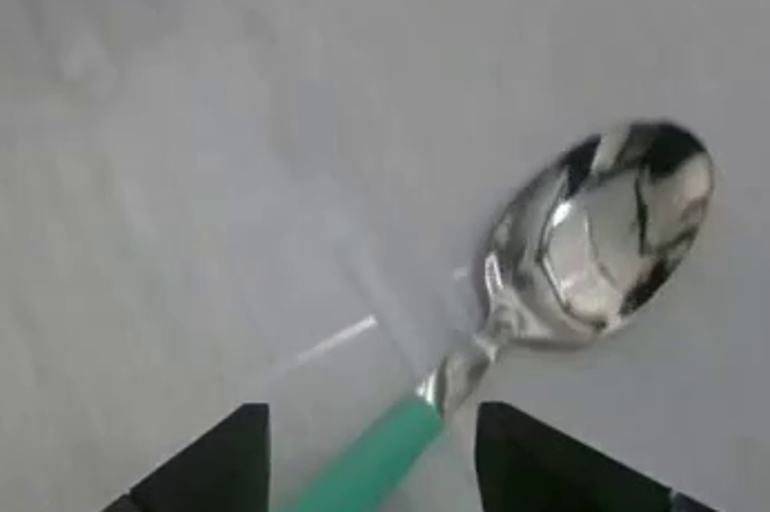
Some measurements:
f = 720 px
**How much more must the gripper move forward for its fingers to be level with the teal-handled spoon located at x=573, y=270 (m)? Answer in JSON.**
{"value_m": 0.070}

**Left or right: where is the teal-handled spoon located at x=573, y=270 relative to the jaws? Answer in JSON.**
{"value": "right"}

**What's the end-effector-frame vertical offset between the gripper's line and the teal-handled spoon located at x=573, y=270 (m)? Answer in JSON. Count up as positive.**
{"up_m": 0.003}

